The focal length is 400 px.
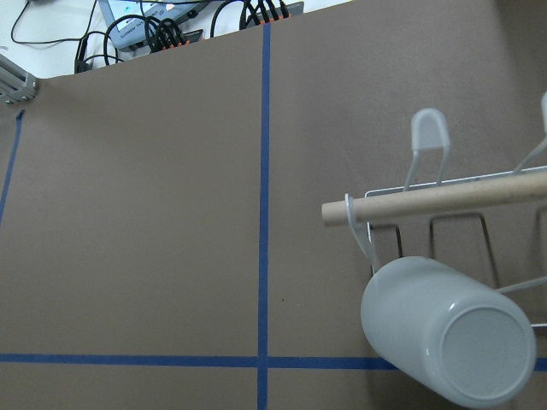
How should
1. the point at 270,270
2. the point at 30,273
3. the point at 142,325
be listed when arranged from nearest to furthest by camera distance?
the point at 270,270
the point at 142,325
the point at 30,273

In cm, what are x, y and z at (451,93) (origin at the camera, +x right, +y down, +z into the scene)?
(17.6, -11.0, 39.3)

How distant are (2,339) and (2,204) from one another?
18.9 centimetres

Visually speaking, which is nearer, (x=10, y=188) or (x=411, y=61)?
(x=411, y=61)

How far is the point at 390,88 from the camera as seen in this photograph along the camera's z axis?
41.7 centimetres

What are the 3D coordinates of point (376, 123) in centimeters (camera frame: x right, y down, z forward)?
(10.6, -8.3, 41.0)

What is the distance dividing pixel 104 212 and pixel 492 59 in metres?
0.466

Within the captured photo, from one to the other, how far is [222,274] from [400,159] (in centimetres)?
21.6

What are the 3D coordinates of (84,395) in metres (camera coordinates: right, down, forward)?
(-0.206, 0.207, 0.426)

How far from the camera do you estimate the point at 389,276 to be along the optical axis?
10.08 inches

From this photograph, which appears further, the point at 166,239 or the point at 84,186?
the point at 84,186

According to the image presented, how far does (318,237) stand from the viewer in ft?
1.291

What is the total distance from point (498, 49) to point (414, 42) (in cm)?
8.2

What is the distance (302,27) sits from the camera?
1.566ft

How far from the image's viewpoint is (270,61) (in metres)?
0.479

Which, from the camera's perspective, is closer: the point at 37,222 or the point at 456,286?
the point at 456,286

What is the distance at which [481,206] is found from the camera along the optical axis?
0.635ft

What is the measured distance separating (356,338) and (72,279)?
344 mm

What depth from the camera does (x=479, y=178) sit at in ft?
1.162

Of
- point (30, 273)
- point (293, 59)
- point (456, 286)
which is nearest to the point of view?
point (456, 286)

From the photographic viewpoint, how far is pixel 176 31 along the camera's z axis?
0.616 meters

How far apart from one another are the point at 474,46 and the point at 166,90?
0.366m

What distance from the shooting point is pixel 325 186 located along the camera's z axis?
40.8 cm
